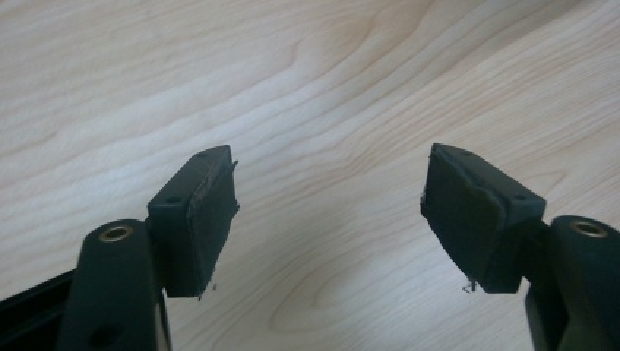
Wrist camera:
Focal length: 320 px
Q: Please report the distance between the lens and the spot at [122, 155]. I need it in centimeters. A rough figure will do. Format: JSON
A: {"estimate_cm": 16}
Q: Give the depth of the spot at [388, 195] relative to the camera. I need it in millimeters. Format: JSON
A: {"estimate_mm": 162}
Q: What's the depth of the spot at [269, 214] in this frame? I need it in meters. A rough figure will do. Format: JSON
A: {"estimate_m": 0.15}
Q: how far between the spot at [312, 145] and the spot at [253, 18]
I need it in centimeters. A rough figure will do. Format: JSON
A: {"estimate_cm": 9}
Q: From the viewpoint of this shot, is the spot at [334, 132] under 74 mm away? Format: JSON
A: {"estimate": false}
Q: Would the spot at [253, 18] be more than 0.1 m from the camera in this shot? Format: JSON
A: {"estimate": true}
